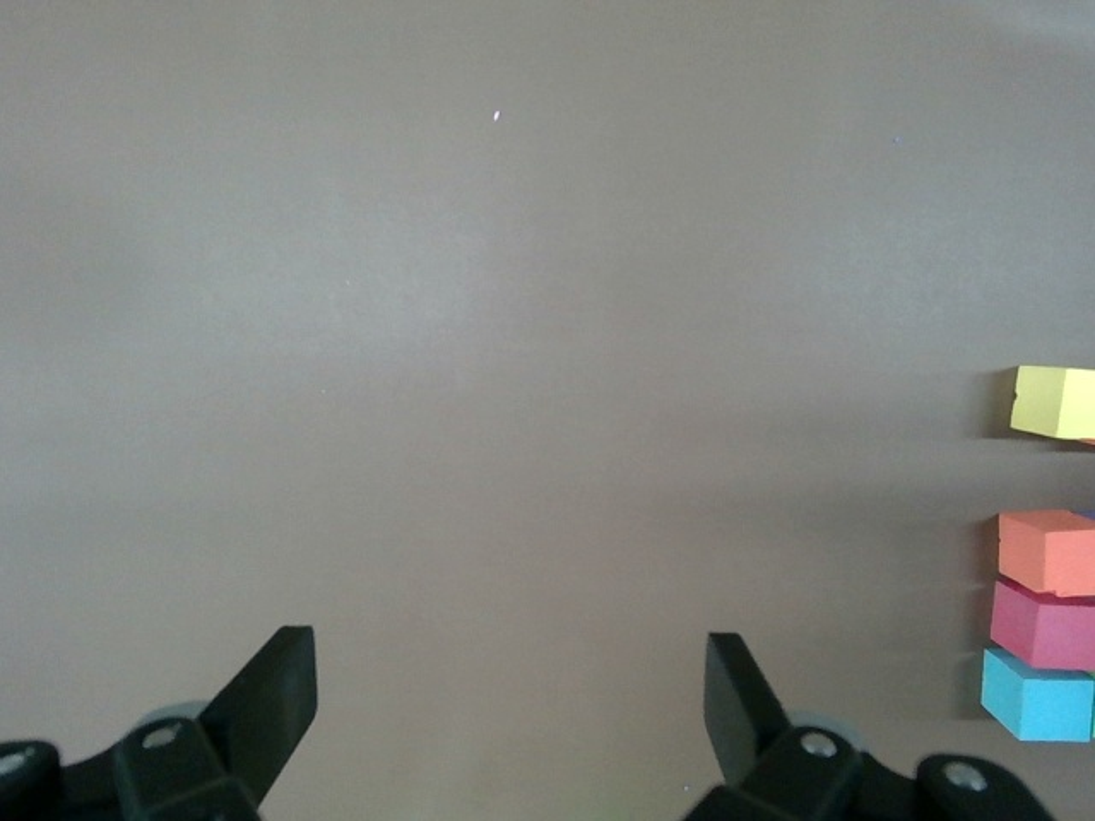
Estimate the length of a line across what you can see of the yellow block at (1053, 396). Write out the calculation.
True span ≈ 5.9 cm
Opposite edges: (1053, 368), (1053, 437)
Span in the image = 437 - 368 = 69 px
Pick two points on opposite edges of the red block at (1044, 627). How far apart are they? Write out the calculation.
True span ≈ 6.5 cm
Opposite edges: (1040, 668), (1048, 595)
Span in the image = √((1048 - 1040)² + (668 - 595)²) = 73 px
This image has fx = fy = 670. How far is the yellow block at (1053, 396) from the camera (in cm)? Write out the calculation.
Depth = focal length · true span / span in the image = 670 · 5.9 / 69 = 57.3 cm
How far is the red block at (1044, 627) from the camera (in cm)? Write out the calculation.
Depth = focal length · true span / span in the image = 670 · 6.5 / 73 = 59.7 cm
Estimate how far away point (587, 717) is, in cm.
67.2
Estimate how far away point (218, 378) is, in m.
0.649
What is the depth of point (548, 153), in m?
0.610
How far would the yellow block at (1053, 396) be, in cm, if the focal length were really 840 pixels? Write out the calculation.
Depth = focal length · true span / span in the image = 840 · 5.9 / 69 = 71.8 cm
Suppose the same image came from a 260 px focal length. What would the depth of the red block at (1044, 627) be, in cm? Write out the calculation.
Depth = focal length · true span / span in the image = 260 · 6.5 / 73 = 23.2 cm
